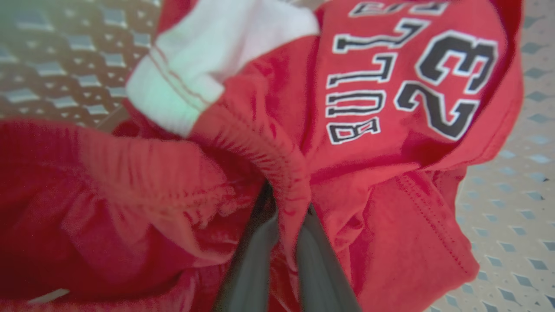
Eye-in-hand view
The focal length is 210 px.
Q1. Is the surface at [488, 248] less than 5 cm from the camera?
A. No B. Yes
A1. A

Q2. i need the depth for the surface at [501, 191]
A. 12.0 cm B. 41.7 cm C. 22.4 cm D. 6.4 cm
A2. A

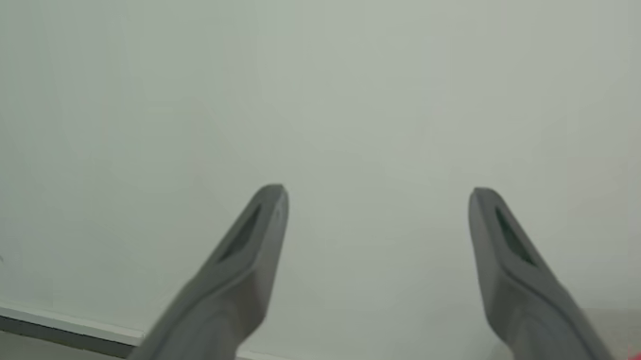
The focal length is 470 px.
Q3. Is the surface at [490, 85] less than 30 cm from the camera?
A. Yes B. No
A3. B

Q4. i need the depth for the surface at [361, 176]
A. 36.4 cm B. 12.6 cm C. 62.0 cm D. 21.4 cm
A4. C

